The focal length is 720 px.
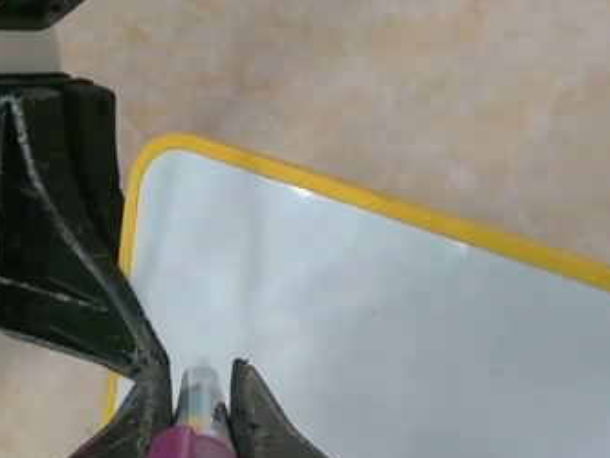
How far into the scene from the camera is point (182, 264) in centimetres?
27.4

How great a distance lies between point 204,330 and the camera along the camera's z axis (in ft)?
0.889

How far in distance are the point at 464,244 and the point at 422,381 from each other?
4.6 cm

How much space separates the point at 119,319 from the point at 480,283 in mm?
140

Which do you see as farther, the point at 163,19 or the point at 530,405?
the point at 163,19

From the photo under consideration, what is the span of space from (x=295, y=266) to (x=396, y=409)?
0.058 m

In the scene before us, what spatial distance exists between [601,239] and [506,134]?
87 mm

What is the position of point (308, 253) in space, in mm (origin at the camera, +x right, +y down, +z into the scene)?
(1, 9, 244)

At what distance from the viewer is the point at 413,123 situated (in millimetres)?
470

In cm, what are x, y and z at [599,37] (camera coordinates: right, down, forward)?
(17.4, -11.3, 45.6)

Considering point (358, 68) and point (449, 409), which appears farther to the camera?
point (358, 68)

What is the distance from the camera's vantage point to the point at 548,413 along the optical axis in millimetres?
208

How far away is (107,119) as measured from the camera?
11.78 inches

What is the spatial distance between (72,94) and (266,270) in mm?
109

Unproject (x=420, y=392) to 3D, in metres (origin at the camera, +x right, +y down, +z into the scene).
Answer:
(0.036, 0.052, 0.228)

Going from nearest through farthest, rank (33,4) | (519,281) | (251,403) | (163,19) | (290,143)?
(251,403)
(519,281)
(33,4)
(290,143)
(163,19)

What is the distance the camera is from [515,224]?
0.415 metres

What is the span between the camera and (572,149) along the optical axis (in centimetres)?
42.6

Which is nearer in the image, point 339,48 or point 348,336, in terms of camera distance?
point 348,336

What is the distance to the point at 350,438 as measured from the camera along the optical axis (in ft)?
0.794

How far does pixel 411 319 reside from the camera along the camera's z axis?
22.7 cm

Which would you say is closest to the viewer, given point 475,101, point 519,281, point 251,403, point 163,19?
point 251,403

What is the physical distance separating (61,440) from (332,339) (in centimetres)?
27.0
